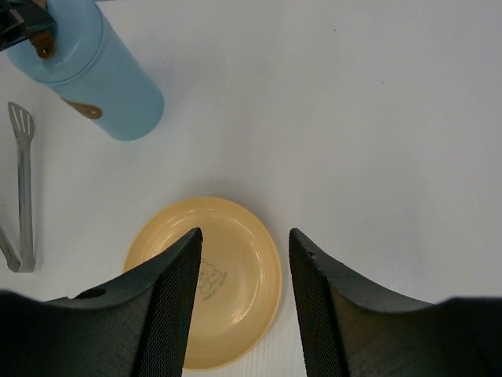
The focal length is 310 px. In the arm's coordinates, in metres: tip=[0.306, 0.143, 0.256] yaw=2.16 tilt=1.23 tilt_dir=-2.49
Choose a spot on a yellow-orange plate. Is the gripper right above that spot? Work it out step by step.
Yellow-orange plate: at (239, 284)
Going straight down, the gripper lands at: (279, 272)
Offset right in the image ≈ -0.050 m
Offset up in the image ≈ -0.011 m
Image right, in the arm's axes = (cos(yaw), sin(yaw)) = (cos(2.16), sin(2.16)) = (-0.556, 0.831)
Image up, in the arm's axes = (-sin(yaw), cos(yaw)) = (-0.831, -0.556)
Move = offset right · image right + offset up · image up = -0.050 · (-0.556, 0.831) + (-0.011) · (-0.831, -0.556) = (0.037, -0.035) m
Target = tip + move = (0.306, 0.143) + (0.037, -0.035) = (0.343, 0.108) m
Length of the move = √(0.037² + (-0.035)²) = 0.051 m
Lined up (within 0.02 m)? 0.051 ≥ 0.02, so no
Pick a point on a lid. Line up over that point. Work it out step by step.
Lid: at (77, 17)
Going straight down, the gripper lands at: (279, 272)
Offset right in the image ≈ -0.190 m
Offset up in the image ≈ 0.246 m
Image right, in the arm's axes = (cos(yaw), sin(yaw)) = (cos(2.16), sin(2.16)) = (-0.556, 0.831)
Image up, in the arm's axes = (-sin(yaw), cos(yaw)) = (-0.831, -0.556)
Move = offset right · image right + offset up · image up = -0.190 · (-0.556, 0.831) + 0.246 · (-0.831, -0.556) = (-0.099, -0.295) m
Target = tip + move = (0.306, 0.143) + (-0.099, -0.295) = (0.207, -0.152) m
Length of the move = √((-0.099)² + (-0.295)²) = 0.311 m
Lined up to begin with (within 0.02 m)? 0.311 ≥ 0.02, so no
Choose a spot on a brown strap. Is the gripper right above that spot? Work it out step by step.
Brown strap: at (42, 41)
Going straight down, the gripper lands at: (279, 272)
Offset right in the image ≈ -0.214 m
Offset up in the image ≈ 0.210 m
Image right, in the arm's axes = (cos(yaw), sin(yaw)) = (cos(2.16), sin(2.16)) = (-0.556, 0.831)
Image up, in the arm's axes = (-sin(yaw), cos(yaw)) = (-0.831, -0.556)
Move = offset right · image right + offset up · image up = -0.214 · (-0.556, 0.831) + 0.210 · (-0.831, -0.556) = (-0.056, -0.295) m
Target = tip + move = (0.306, 0.143) + (-0.056, -0.295) = (0.250, -0.152) m
Length of the move = √((-0.056)² + (-0.295)²) = 0.300 m
Lined up (within 0.02 m)? 0.300 ≥ 0.02, so no
